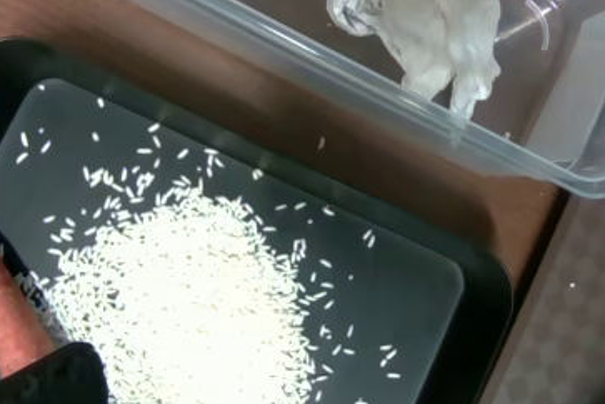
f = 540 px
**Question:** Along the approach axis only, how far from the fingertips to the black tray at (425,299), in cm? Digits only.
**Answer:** 16.7

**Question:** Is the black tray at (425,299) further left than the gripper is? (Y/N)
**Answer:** N

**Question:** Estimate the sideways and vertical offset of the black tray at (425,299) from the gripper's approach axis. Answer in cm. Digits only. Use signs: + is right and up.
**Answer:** 3.8, -11.9

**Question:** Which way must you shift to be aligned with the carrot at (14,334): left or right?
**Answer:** left

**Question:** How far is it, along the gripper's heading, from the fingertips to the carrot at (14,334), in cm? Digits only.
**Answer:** 11.5

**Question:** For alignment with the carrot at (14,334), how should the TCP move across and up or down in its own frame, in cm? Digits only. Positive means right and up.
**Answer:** -15.4, -9.7

